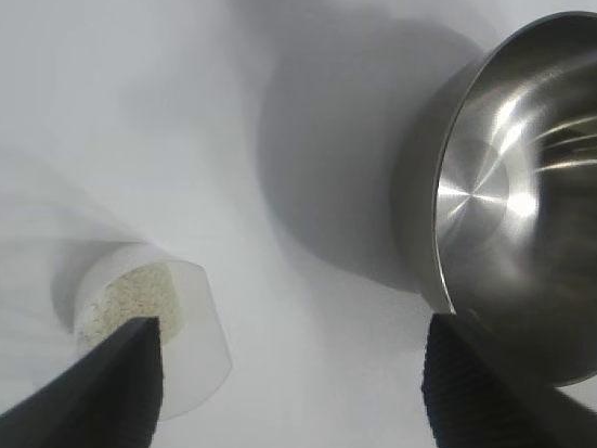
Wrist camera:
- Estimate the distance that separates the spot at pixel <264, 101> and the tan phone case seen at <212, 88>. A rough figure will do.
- can't see any tan phone case
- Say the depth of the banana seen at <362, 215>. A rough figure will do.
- not in this picture
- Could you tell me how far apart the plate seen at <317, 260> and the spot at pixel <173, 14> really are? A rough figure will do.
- not found
- Point to the bowl, then give the depth in inches.
- <542, 194>, 15 in
